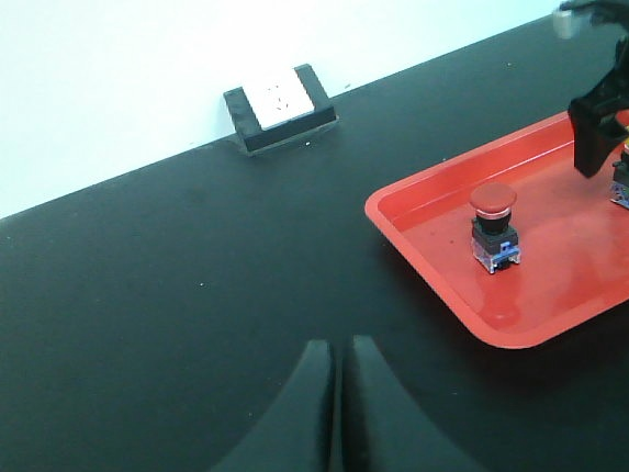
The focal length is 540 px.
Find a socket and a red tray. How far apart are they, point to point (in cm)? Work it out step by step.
Socket: pixel (274, 110), depth ≈ 81.1 cm
Red tray: pixel (594, 253), depth ≈ 48.4 cm
Offset in the image plane ≈ 38.2 cm
Depth offset = 81.1 - 48.4 = 32.7 cm
Distance = √(offset in the image plane² + depth offset²) = √(38.2² + 32.7²) = 50.3 cm
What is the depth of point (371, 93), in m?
0.88
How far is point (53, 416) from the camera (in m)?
0.48
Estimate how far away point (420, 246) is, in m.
0.55
